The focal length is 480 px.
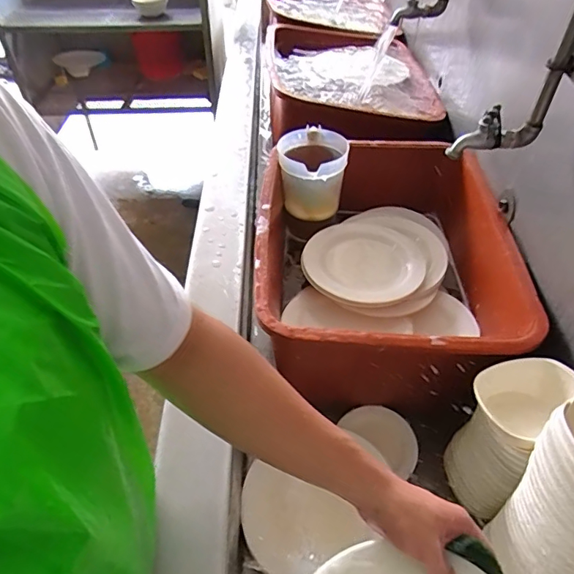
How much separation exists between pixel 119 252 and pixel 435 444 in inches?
28.11

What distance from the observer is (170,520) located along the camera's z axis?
1.853 ft

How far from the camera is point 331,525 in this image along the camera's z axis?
70.1cm

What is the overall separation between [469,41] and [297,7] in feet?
2.20

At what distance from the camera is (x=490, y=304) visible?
837 mm

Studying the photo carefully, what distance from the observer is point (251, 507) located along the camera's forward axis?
73.1 cm

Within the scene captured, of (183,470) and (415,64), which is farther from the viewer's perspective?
(415,64)

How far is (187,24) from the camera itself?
1.78m

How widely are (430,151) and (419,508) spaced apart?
74.6cm

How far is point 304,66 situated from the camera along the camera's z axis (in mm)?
1322

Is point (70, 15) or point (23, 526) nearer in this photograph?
point (23, 526)

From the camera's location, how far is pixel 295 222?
41.14 inches

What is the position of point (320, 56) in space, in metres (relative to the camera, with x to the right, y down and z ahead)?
(0.095, -0.655, 1.354)

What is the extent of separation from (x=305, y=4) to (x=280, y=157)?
1.02 meters

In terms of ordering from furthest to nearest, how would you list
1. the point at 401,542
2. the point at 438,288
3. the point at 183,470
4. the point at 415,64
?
the point at 415,64, the point at 438,288, the point at 183,470, the point at 401,542

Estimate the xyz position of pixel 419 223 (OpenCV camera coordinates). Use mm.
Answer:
(285, -136, 1022)

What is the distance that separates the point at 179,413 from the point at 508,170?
0.90 m

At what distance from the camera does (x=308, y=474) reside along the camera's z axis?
46.4cm

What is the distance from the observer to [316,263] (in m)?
0.94

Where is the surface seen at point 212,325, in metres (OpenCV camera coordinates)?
(-0.072, 0.037, 0.462)

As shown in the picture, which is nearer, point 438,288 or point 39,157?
point 39,157

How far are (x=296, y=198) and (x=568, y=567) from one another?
0.77 m

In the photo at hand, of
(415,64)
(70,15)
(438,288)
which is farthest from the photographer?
(70,15)
